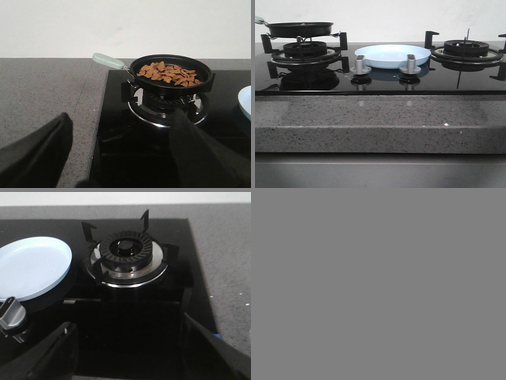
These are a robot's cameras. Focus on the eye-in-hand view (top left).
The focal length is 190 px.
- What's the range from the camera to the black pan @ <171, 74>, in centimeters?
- 40.3cm
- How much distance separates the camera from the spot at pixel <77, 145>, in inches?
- 13.5in
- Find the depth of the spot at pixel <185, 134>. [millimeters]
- 98mm
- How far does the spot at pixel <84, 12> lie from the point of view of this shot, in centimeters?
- 60.3cm
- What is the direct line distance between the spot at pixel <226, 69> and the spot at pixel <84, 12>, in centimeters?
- 47.8cm
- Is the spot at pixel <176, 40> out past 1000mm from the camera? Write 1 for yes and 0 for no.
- 0
